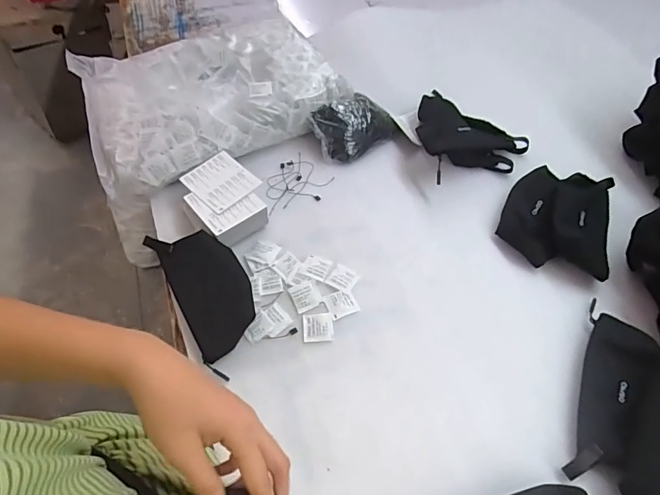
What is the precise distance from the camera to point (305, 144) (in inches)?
32.18

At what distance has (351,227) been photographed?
0.719 metres

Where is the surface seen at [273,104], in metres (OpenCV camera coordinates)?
(-0.097, -0.247, 0.765)

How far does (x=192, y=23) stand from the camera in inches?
42.83

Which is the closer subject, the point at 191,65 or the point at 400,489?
the point at 400,489

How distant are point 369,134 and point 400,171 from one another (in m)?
0.090

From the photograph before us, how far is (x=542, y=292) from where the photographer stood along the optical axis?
0.642 m

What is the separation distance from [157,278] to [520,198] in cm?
130.0

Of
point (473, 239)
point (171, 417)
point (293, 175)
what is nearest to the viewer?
point (171, 417)

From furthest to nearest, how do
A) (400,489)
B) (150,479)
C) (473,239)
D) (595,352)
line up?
(473,239) → (595,352) → (400,489) → (150,479)

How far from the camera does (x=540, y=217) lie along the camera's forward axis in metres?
0.697

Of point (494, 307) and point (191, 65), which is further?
point (191, 65)

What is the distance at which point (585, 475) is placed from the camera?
50.5cm

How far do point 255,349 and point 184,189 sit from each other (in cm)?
29.9

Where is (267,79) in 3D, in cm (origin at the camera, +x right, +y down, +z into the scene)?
(-11.5, -31.1, 81.6)

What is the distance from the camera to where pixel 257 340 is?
0.596 meters

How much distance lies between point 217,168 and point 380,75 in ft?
2.149

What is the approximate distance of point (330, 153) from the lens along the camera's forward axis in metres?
0.791

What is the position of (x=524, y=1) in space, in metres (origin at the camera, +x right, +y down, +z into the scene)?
(0.483, -0.610, 1.098)

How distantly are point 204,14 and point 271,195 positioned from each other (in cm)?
64.0

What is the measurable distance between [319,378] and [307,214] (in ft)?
0.906

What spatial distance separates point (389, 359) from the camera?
0.580 metres

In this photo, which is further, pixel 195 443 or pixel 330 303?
pixel 330 303
